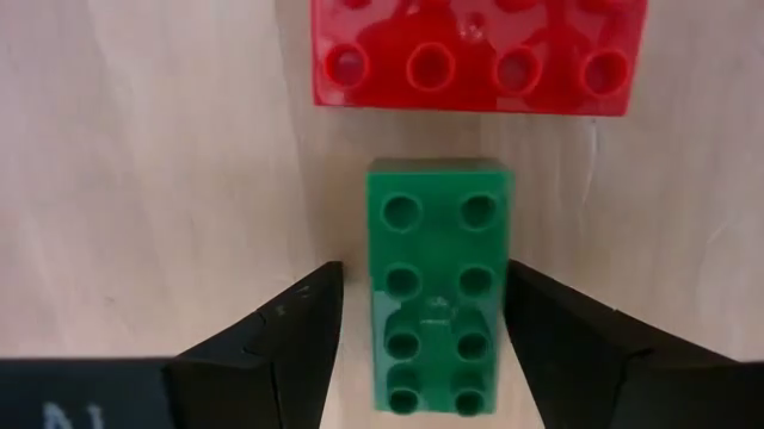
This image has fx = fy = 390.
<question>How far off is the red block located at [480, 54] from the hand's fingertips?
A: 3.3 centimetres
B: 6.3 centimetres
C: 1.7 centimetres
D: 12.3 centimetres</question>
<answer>B</answer>
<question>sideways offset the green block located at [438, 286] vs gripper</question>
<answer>Right: 0.2 centimetres</answer>
